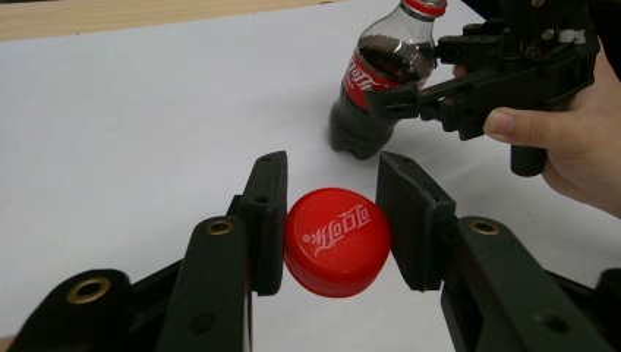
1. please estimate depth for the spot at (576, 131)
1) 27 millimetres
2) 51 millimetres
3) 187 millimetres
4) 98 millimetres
3
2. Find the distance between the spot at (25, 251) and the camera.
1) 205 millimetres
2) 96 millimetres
1
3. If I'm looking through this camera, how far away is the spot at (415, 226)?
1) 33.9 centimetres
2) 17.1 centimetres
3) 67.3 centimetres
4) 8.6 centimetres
4
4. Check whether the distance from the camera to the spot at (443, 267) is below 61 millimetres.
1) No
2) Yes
1
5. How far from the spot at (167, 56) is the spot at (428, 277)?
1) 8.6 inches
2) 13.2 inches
2
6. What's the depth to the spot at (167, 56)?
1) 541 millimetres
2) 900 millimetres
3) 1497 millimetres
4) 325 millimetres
4
